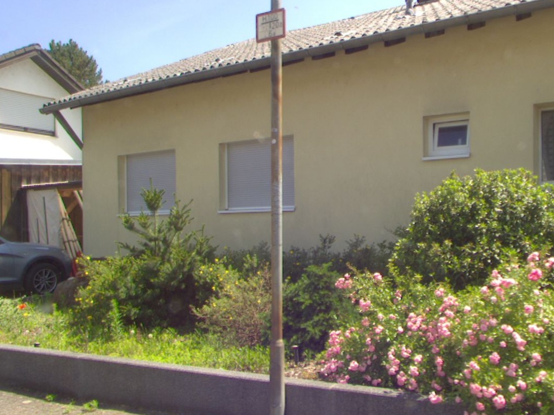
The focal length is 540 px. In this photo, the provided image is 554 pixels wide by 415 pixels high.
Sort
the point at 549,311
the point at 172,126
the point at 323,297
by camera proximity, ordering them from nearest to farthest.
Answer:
the point at 549,311 → the point at 323,297 → the point at 172,126

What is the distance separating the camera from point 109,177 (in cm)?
1188

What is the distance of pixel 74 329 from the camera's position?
742 cm

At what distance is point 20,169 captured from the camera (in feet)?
47.5

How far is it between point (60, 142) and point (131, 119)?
338 inches

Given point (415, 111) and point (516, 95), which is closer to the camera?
point (516, 95)

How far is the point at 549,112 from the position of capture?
7149mm

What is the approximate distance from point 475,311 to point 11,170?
13331mm

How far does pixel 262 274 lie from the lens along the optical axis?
6749 millimetres

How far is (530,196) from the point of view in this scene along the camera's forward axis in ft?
14.9

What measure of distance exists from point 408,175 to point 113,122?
22.2 feet

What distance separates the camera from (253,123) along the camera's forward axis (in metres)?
9.61

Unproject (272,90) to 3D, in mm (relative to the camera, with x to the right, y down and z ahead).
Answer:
(-23, -797, 3910)

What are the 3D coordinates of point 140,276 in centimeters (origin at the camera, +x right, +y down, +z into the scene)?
(-181, 90, 745)

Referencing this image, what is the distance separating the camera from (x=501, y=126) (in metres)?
7.16

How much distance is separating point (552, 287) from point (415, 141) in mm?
4544

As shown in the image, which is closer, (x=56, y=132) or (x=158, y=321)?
(x=158, y=321)

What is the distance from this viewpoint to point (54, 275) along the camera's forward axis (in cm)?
1144

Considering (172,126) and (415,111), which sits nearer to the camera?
(415,111)

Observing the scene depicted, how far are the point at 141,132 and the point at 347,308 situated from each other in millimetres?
7266

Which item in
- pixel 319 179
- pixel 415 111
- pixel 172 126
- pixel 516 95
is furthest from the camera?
pixel 172 126

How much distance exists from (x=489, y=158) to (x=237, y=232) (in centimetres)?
455

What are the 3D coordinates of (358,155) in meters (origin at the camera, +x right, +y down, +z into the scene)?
(1.28, -0.77, 8.40)
